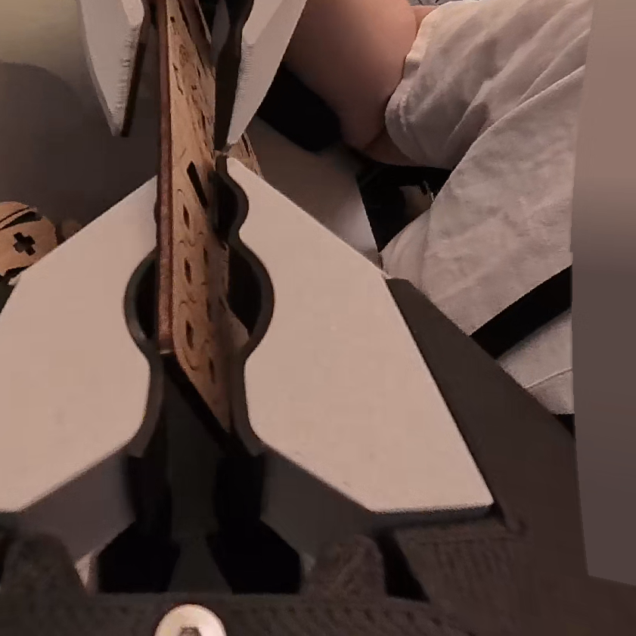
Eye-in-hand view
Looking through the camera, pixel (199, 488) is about 20.1 cm away.
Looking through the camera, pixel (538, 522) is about 7.2 cm away.
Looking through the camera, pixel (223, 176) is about 11.9 cm away.
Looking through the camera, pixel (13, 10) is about 21.4 cm away.
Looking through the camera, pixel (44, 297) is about 8.7 cm away.
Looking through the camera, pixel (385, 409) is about 8.0 cm away.
